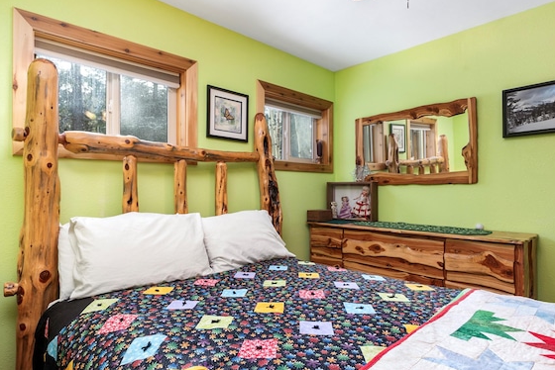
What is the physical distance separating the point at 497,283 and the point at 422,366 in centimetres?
160

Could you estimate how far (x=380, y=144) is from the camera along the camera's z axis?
3.14 m

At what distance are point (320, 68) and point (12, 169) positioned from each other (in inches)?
109

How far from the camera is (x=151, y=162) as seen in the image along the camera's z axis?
2.09 m

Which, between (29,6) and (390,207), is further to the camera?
(390,207)

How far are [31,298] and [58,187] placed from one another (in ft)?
1.79

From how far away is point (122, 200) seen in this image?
1.93m

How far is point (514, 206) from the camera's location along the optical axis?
2367mm

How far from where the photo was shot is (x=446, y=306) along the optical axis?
1242mm

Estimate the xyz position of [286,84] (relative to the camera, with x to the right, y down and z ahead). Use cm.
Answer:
(9, -95, 302)

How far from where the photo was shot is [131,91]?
215 cm

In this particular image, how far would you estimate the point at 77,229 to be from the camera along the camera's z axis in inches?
60.8

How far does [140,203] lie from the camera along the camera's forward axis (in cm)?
205

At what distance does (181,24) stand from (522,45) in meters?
2.46

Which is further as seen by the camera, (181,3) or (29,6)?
(181,3)

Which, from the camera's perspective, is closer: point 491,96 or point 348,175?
point 491,96

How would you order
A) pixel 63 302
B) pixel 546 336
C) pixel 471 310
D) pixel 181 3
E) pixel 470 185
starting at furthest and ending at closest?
pixel 470 185 → pixel 181 3 → pixel 63 302 → pixel 471 310 → pixel 546 336

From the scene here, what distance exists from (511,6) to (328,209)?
2.13 metres

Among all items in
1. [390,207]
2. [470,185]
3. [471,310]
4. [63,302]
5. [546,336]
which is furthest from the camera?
[390,207]

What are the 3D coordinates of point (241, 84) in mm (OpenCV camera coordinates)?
(-304, -837, 2648)

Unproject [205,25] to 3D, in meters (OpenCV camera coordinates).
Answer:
(-0.55, -1.22, 2.42)

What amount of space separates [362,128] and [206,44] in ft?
5.59

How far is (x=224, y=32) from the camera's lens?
254cm
